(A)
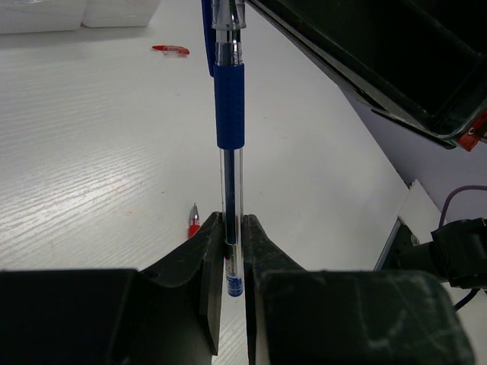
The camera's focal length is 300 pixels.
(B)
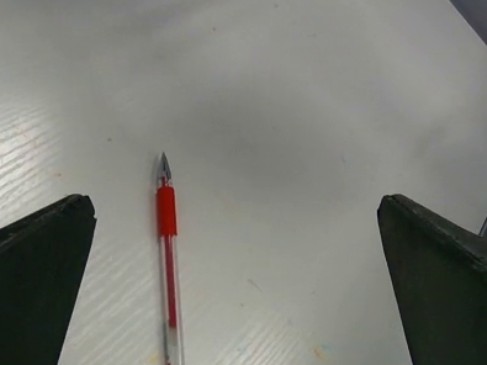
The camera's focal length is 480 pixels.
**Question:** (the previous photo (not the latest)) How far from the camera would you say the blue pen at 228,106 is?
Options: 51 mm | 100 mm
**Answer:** 100 mm

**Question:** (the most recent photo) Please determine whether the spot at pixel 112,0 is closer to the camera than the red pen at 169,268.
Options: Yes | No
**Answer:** No

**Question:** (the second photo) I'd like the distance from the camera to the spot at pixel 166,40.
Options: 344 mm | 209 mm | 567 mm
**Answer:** 344 mm

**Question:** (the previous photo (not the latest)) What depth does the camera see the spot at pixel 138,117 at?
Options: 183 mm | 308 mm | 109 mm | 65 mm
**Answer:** 308 mm

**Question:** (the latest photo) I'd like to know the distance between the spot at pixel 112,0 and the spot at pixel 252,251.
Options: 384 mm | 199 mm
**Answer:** 199 mm

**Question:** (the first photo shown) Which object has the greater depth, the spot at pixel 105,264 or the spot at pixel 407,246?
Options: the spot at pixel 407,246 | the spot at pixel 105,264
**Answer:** the spot at pixel 407,246

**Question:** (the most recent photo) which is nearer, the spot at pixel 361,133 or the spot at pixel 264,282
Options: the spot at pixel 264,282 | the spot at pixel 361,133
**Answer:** the spot at pixel 264,282

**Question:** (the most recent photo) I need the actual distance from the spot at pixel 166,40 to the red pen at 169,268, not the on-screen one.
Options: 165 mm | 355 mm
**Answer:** 165 mm

